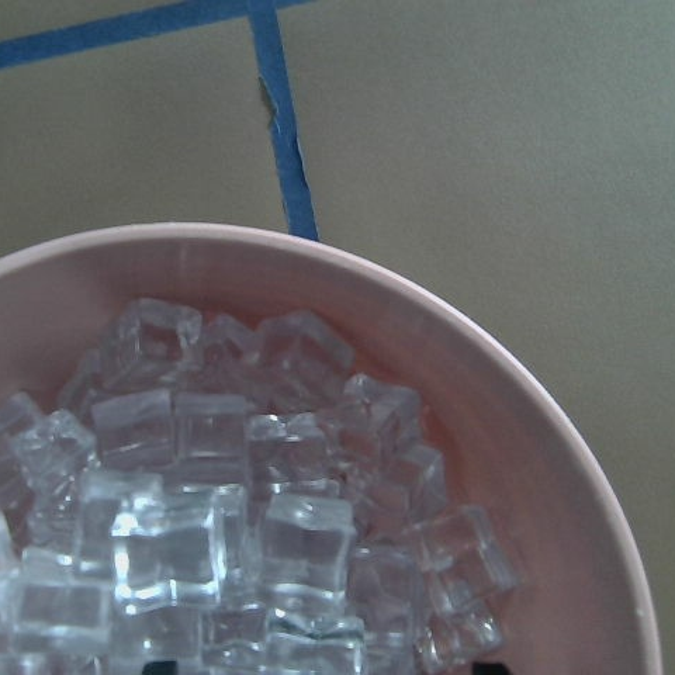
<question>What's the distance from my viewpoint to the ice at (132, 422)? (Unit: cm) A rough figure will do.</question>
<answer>19 cm</answer>
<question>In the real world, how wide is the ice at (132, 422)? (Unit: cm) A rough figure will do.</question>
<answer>2 cm</answer>
